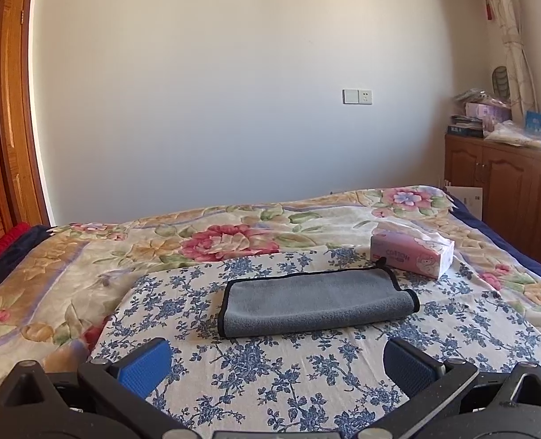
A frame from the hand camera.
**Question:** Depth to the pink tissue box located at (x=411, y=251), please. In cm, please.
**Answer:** Roughly 58.3 cm.

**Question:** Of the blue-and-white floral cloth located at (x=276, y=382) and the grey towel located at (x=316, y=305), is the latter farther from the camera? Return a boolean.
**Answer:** True

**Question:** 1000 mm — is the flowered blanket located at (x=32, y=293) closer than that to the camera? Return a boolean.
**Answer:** True

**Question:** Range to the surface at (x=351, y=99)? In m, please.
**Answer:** Roughly 1.773 m.

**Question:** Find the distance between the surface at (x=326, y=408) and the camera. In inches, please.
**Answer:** Roughly 12.0 in.

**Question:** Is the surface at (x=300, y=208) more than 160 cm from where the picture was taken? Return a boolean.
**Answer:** False

